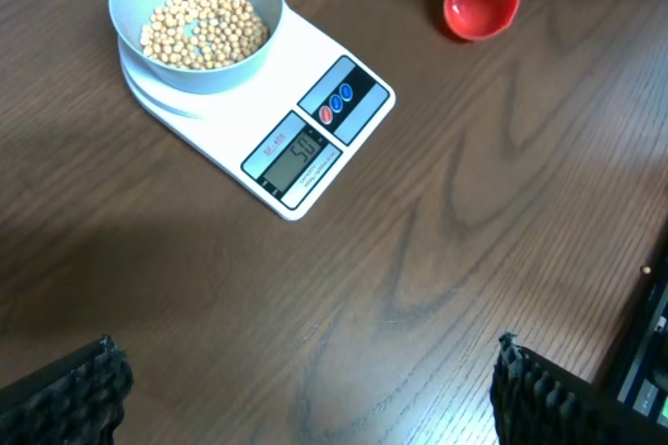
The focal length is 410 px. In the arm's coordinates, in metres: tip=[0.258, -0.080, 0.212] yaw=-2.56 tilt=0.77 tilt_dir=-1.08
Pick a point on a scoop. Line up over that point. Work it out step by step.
Scoop: pixel (492, 18)
Going straight down, the gripper lands at: (283, 358)
Offset right in the image ~ 0.186 m
Offset up in the image ~ 0.310 m
Image right, in the arm's axes = (cos(yaw), sin(yaw)) = (cos(-2.56), sin(-2.56)) = (-0.836, -0.549)
Image up, in the arm's axes = (-sin(yaw), cos(yaw)) = (0.549, -0.836)
Move = offset right * image right + offset up * image up = 0.186 * (-0.836, -0.549) + 0.310 * (0.549, -0.836) = (0.015, -0.361) m
Target = tip + move = (0.258, -0.080) + (0.015, -0.361) = (0.273, -0.441) m
Length of the move = sqrt(0.015**2 + (-0.361)**2) = 0.361 m
Lined up before moving (within 0.02 m)? 0.361 >= 0.02, so no
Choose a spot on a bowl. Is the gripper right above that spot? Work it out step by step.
Bowl: pixel (239, 72)
Going straight down, the gripper lands at: (283, 358)
Offset right in the image ~ -0.040 m
Offset up in the image ~ 0.194 m
Image right, in the arm's axes = (cos(yaw), sin(yaw)) = (cos(-2.56), sin(-2.56)) = (-0.836, -0.549)
Image up, in the arm's axes = (-sin(yaw), cos(yaw)) = (0.549, -0.836)
Move = offset right * image right + offset up * image up = -0.040 * (-0.836, -0.549) + 0.194 * (0.549, -0.836) = (0.140, -0.140) m
Target = tip + move = (0.258, -0.080) + (0.140, -0.140) = (0.398, -0.220) m
Length of the move = sqrt(0.140**2 + (-0.140)**2) = 0.198 m
Lined up (within 0.02 m)? 0.198 >= 0.02, so no
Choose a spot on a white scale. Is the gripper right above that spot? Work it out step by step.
White scale: pixel (256, 127)
Going straight down, the gripper lands at: (283, 358)
Offset right in the image ~ -0.029 m
Offset up in the image ~ 0.177 m
Image right, in the arm's axes = (cos(yaw), sin(yaw)) = (cos(-2.56), sin(-2.56)) = (-0.836, -0.549)
Image up, in the arm's axes = (-sin(yaw), cos(yaw)) = (0.549, -0.836)
Move = offset right * image right + offset up * image up = -0.029 * (-0.836, -0.549) + 0.177 * (0.549, -0.836) = (0.121, -0.132) m
Target = tip + move = (0.258, -0.080) + (0.121, -0.132) = (0.379, -0.212) m
Length of the move = sqrt(0.121**2 + (-0.132)**2) = 0.179 m
Lined up (within 0.02 m)? 0.179 >= 0.02, so no
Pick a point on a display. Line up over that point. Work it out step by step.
Display: pixel (299, 154)
Going straight down, the gripper lands at: (283, 358)
Offset right in the image ~ 0.006 m
Offset up in the image ~ 0.157 m
Image right, in the arm's axes = (cos(yaw), sin(yaw)) = (cos(-2.56), sin(-2.56)) = (-0.836, -0.549)
Image up, in the arm's axes = (-sin(yaw), cos(yaw)) = (0.549, -0.836)
Move = offset right * image right + offset up * image up = 0.006 * (-0.836, -0.549) + 0.157 * (0.549, -0.836) = (0.081, -0.135) m
Target = tip + move = (0.258, -0.080) + (0.081, -0.135) = (0.339, -0.215) m
Length of the move = sqrt(0.081**2 + (-0.135)**2) = 0.157 m
Lined up before moving (within 0.02 m)? 0.157 >= 0.02, so no
